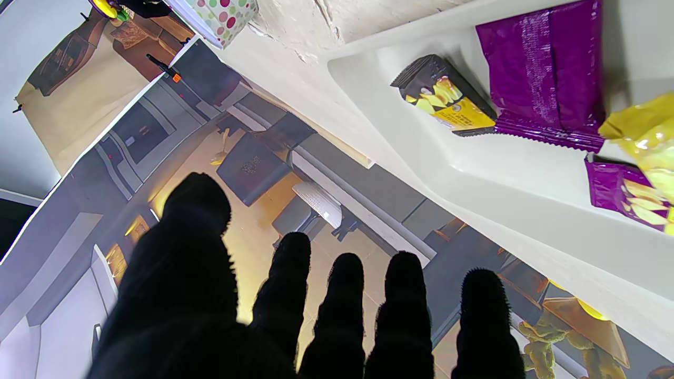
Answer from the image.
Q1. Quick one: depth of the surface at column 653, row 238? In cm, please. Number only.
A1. 19

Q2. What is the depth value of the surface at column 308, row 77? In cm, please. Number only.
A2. 48

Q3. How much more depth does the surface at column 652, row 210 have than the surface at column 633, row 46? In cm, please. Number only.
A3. 4

